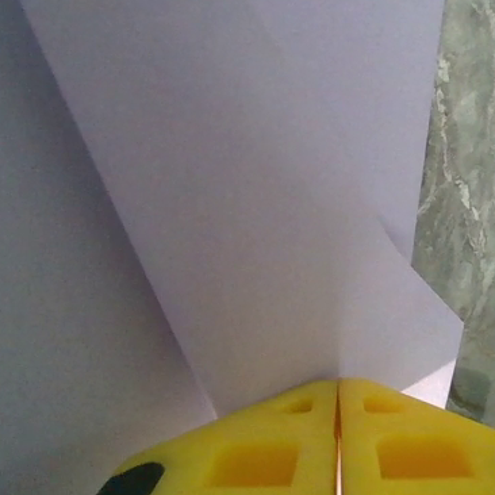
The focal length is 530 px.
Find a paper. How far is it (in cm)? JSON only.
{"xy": [283, 284], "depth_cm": 8.7}
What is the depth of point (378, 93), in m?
0.098
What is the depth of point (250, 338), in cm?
8.4
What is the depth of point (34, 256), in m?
0.066
